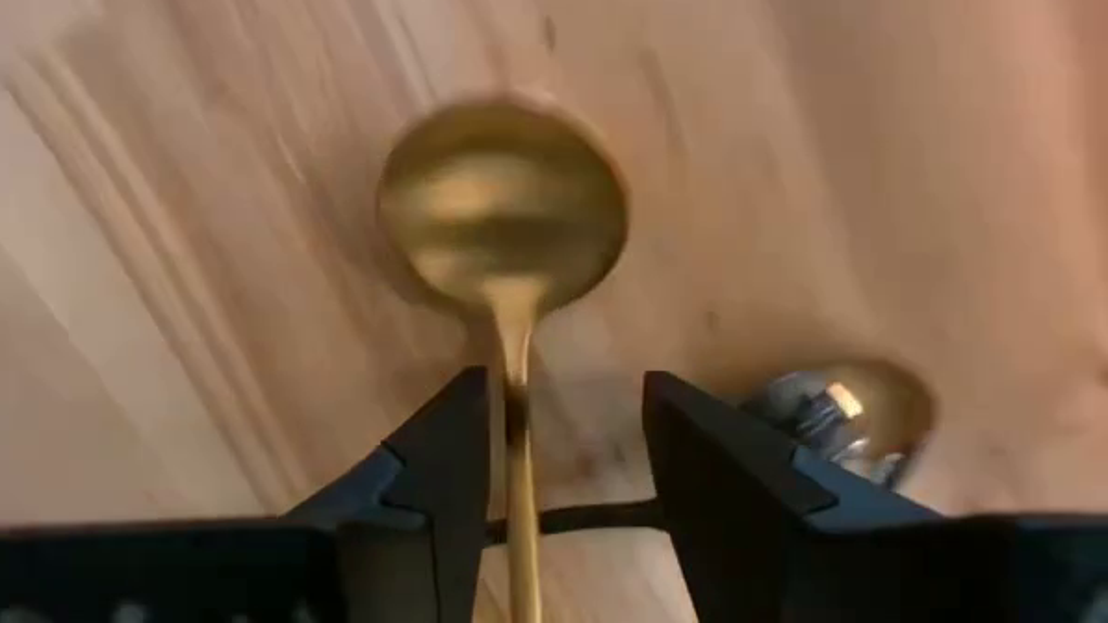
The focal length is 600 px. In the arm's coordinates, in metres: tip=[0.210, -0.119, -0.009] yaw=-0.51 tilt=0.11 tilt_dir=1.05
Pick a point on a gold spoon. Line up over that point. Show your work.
Gold spoon: pixel (500, 193)
Going straight down, the gripper lands at: (581, 377)
Offset right in the image ≈ -0.015 m
Offset up in the image ≈ 0.035 m
Image right, in the arm's axes = (cos(yaw), sin(yaw)) = (cos(-0.51), sin(-0.51)) = (0.873, -0.488)
Image up, in the arm's axes = (-sin(yaw), cos(yaw)) = (0.488, 0.873)
Move = offset right × image right + offset up × image up = -0.015 × (0.873, -0.488) + 0.035 × (0.488, 0.873) = (0.004, 0.038) m
Target = tip + move = (0.210, -0.119) + (0.004, 0.038) = (0.214, -0.081) m
Length of the move = √(0.004² + 0.038²) = 0.038 m
Lined up already (within 0.02 m)? 0.038 ≥ 0.02, so no
